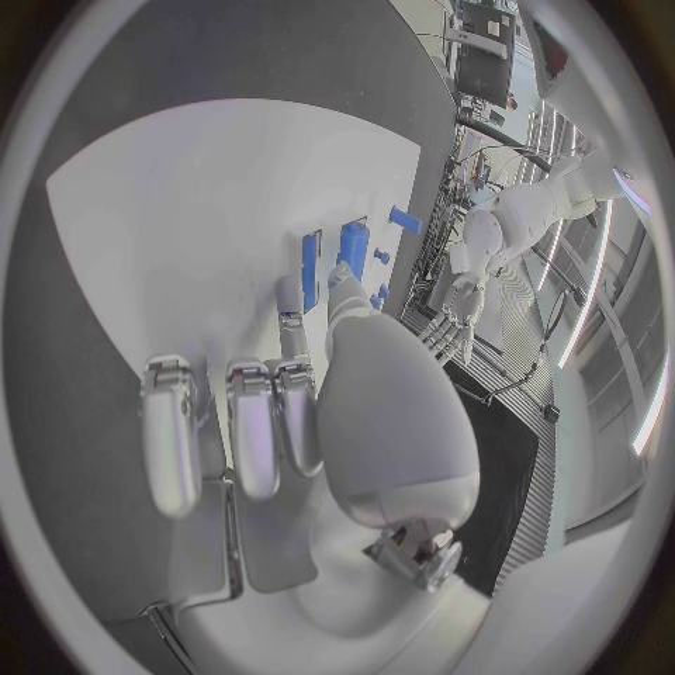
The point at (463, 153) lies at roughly 20.1 in from the camera.
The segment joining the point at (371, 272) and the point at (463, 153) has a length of 29.0 in.
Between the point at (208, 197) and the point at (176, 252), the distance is 1.0 in.
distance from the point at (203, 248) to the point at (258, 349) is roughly 3.0 in
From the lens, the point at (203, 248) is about 3.0 in away.
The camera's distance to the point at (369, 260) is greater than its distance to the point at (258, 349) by 3.7 in.
